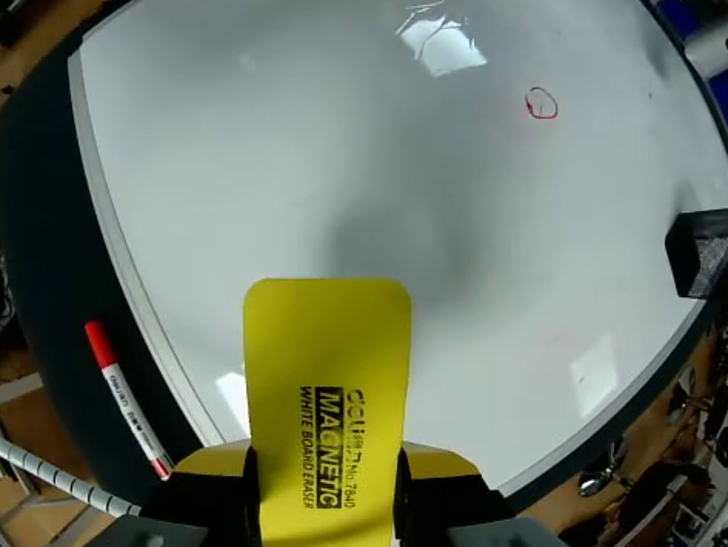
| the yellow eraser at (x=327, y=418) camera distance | 3.3 inches |
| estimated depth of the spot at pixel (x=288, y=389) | 3.3 inches |
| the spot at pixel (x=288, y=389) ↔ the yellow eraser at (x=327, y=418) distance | 0.5 inches |
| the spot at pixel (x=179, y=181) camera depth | 7.4 inches |
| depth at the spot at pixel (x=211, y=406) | 7.4 inches |
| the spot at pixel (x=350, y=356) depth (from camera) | 3.3 inches |
